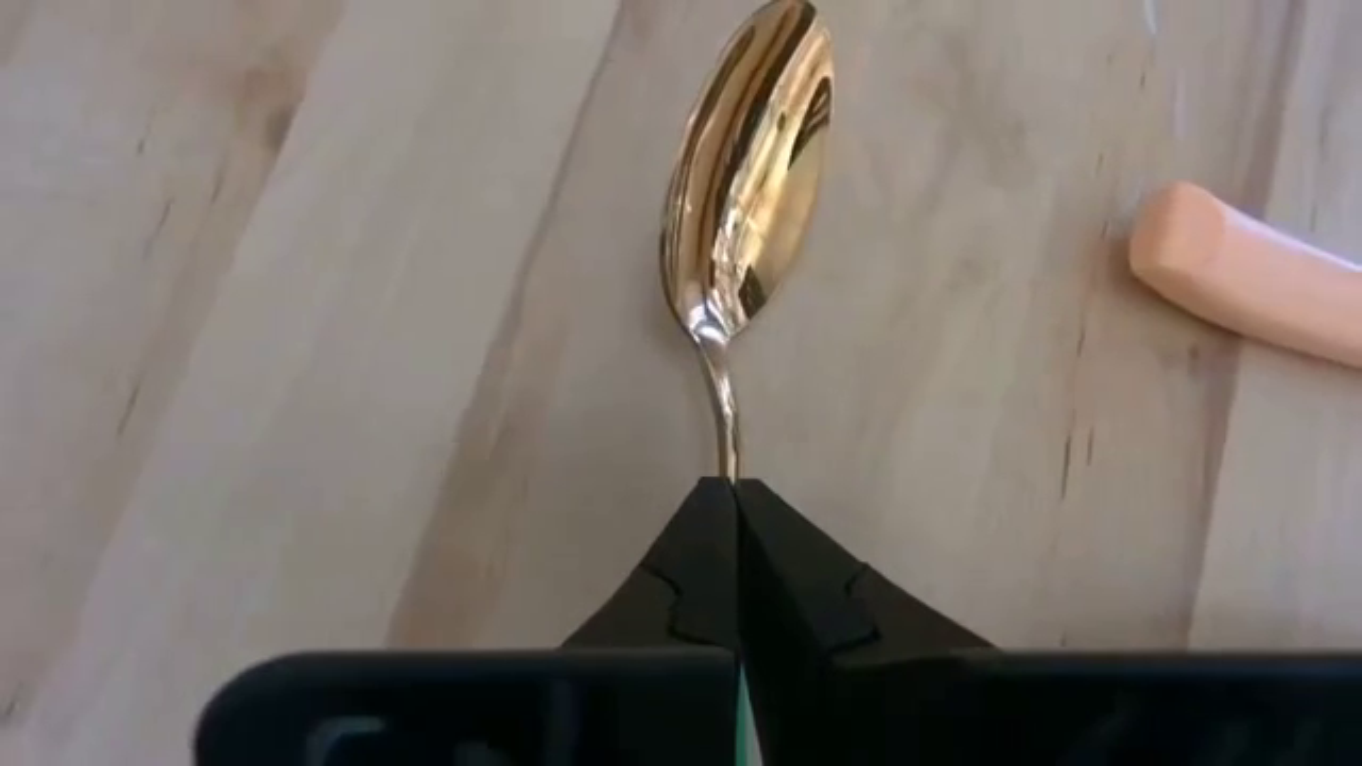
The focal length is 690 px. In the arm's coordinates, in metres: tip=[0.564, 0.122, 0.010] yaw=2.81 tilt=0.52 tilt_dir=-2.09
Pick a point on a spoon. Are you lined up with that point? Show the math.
Spoon: pixel (750, 162)
Where the gripper would land: (732, 502)
Gap right in the picture ≈ 0.000 m
Gap up in the picture ≈ 0.054 m
Picture right, in the arm's axes = (cos(yaw), sin(yaw)) = (cos(2.81), sin(2.81)) = (-0.946, 0.326)
Picture up, in the arm's axes = (-sin(yaw), cos(yaw)) = (-0.326, -0.946)
Move = gap right · picture right + gap up · picture up = 0.000 · (-0.946, 0.326) + 0.054 · (-0.326, -0.946) = (-0.018, -0.051) m
Goal = tip + move = (0.564, 0.122) + (-0.018, -0.051) = (0.546, 0.071) m
Distance to move = √((-0.018)² + (-0.051)²) = 0.054 m
Lined up (within 0.02 m)? 0.054 ≥ 0.02, so no
